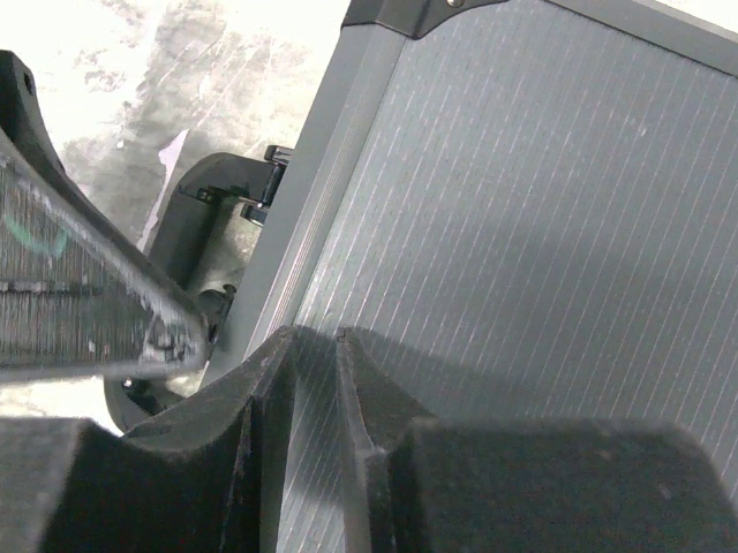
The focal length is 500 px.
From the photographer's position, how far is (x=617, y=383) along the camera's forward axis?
0.524ft

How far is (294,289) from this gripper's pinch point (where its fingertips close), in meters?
0.015

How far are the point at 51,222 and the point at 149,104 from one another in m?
0.142

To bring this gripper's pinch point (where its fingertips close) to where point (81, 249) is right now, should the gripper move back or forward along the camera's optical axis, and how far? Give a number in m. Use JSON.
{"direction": "back", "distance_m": 0.020}

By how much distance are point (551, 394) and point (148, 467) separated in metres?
0.139

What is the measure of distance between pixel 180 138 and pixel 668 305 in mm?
220

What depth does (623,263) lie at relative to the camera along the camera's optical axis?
0.160 m

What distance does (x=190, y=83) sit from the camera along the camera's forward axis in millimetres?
245

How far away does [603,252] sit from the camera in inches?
6.29

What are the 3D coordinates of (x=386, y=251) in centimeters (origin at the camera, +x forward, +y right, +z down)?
(15.4, 0.5, -0.8)

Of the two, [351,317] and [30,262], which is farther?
[351,317]

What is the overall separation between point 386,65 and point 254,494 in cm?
12.7

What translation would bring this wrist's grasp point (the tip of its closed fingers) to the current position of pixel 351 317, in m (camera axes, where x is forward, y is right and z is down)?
(0.004, 0.011, -0.006)

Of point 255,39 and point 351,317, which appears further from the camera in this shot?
point 255,39

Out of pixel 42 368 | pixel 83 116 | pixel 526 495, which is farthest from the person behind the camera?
pixel 83 116

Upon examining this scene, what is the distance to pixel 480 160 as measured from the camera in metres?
0.156

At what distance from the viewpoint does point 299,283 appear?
0.496ft

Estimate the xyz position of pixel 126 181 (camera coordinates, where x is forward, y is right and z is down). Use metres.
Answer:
(0.243, -0.123, -0.048)

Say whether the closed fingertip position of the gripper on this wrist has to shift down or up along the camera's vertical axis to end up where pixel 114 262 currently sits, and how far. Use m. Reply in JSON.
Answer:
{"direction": "up", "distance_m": 0.022}

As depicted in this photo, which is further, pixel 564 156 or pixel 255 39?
pixel 255 39

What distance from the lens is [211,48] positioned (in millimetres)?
246

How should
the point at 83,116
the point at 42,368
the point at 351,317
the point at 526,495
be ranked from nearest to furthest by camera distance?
the point at 526,495, the point at 42,368, the point at 351,317, the point at 83,116

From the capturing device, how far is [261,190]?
209 millimetres

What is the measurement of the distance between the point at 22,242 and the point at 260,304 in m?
0.066

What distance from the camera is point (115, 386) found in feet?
0.735

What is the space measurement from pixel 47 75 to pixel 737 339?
12.25 inches

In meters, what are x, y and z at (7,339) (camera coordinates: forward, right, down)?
(0.123, -0.094, 0.016)
